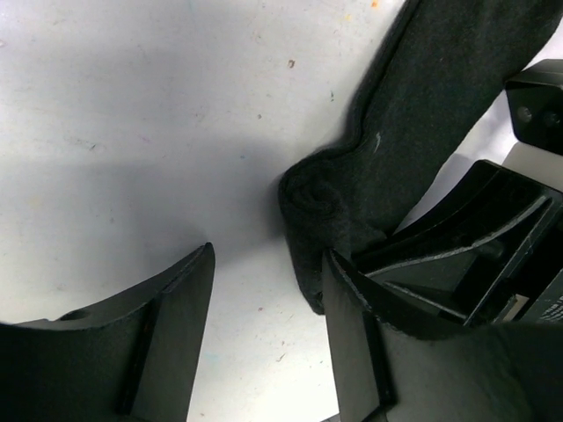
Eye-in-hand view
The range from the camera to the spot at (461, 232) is 177 millimetres.
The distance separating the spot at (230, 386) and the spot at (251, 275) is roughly 86 millimetres.
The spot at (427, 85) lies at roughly 167 millimetres from the camera.
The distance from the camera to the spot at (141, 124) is 113 millimetres.
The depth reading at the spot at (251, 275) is 175 millimetres.
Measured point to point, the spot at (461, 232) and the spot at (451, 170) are 66 millimetres apart.
